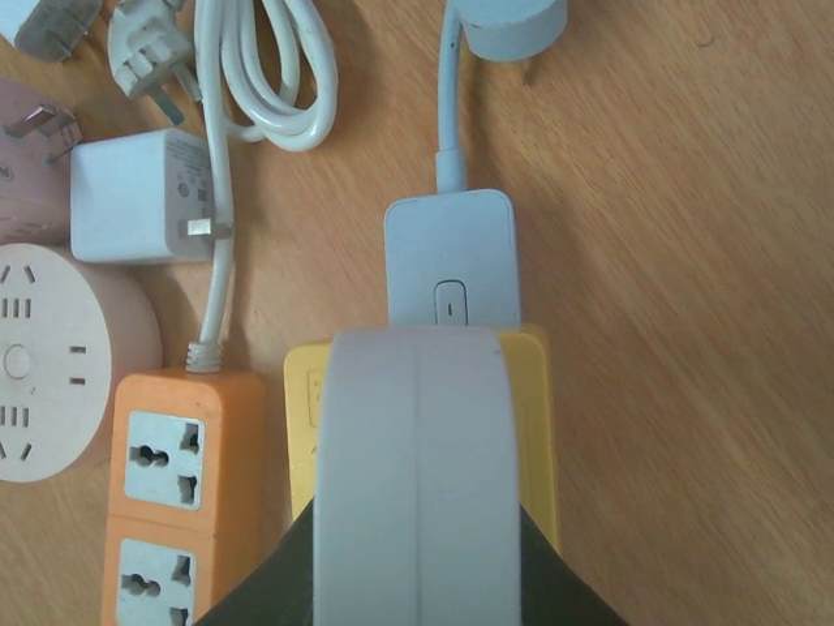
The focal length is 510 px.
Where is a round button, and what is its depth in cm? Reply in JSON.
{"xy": [21, 361], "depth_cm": 21.2}
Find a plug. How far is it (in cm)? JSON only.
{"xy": [140, 189], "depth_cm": 19.4}
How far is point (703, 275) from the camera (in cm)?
17.3
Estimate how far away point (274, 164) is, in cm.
21.4
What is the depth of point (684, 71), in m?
0.175
